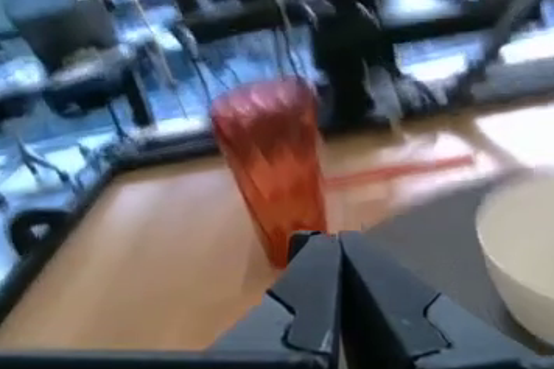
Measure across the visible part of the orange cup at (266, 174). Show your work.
Actual span ≈ 7.7 cm
Endpoints: (238, 187), (318, 152)
Apparent span = sqrt((318 - 238)^2 + (187 - 152)^2) = 87 px
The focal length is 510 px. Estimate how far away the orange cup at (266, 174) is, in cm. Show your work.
Distance from the camera = focal length * actual span / apparent span = 510 * 7.7 / 87 = 45.1 cm
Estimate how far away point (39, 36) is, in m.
2.188
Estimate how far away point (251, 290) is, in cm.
45.7
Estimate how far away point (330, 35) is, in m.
0.656
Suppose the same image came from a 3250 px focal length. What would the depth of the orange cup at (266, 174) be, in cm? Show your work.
Distance from the camera = focal length * actual span / apparent span = 3250 * 7.7 / 87 = 287.6 cm
